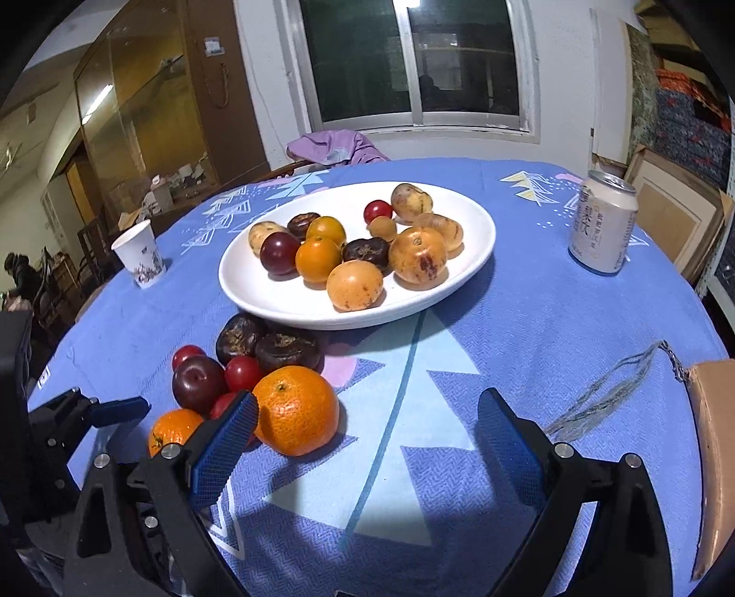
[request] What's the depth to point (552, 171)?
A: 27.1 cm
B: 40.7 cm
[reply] B
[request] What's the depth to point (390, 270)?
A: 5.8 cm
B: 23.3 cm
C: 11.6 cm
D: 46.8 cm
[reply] B
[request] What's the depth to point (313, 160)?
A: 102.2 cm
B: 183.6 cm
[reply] A
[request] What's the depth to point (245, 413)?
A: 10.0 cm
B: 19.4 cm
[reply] A
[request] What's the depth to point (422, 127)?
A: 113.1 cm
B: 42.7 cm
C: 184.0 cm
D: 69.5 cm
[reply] A
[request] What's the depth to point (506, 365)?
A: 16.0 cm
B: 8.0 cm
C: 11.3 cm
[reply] A
